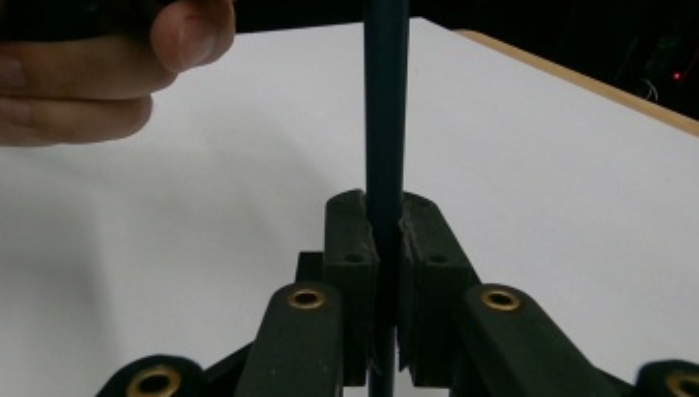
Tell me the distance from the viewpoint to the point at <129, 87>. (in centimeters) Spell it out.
fourteen centimetres

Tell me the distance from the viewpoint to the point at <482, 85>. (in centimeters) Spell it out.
forty-three centimetres

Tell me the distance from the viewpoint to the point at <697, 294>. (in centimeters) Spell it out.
twenty-two centimetres

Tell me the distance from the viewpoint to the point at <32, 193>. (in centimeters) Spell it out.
twenty-five centimetres

